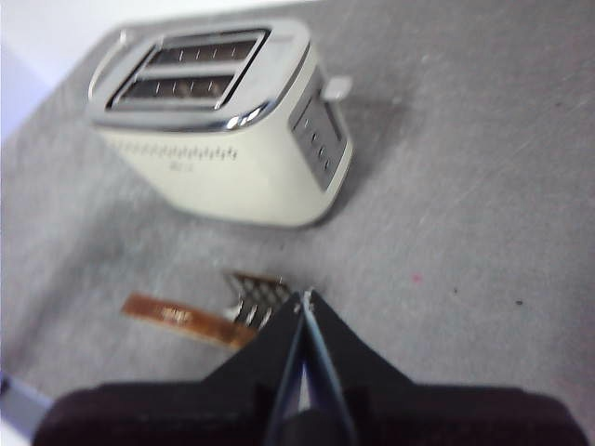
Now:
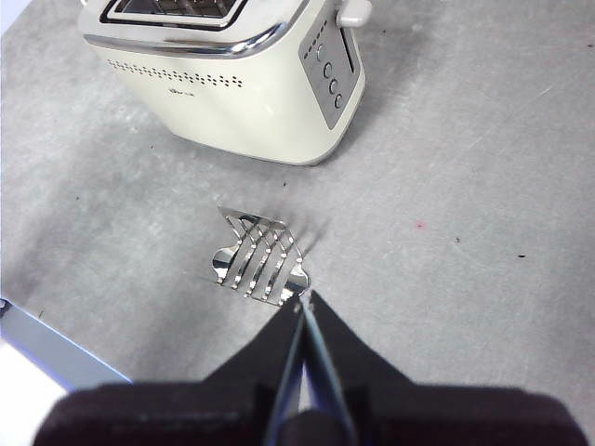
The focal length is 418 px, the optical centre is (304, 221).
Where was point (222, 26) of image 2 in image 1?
[216, 107]
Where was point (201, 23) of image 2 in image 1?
[197, 106]
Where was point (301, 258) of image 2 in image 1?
hidden
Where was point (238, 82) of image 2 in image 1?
[233, 154]
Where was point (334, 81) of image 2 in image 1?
[322, 149]
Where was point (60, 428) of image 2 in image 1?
on the gripper
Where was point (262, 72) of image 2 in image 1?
[256, 141]
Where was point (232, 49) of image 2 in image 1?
[227, 126]
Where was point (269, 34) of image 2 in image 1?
[259, 110]
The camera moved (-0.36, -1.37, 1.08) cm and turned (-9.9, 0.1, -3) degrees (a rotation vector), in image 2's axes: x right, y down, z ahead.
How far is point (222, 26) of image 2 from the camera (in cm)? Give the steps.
In image 1: (216, 107)
Lens distortion: small
Corrected for the turn = (216, 107) rotated by (9.9, -0.1, 3) degrees = (218, 20)
Disparity in y = 20 - 26 = -6 px, too small to triangulate
Estimated depth ≈ 33.0 cm
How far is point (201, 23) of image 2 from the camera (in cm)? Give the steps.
In image 1: (197, 106)
Lens distortion: small
Corrected for the turn = (197, 106) rotated by (9.9, -0.1, 3) degrees = (198, 17)
Disparity in y = 17 - 23 = -6 px, too small to triangulate
Estimated depth ≈ 33.9 cm
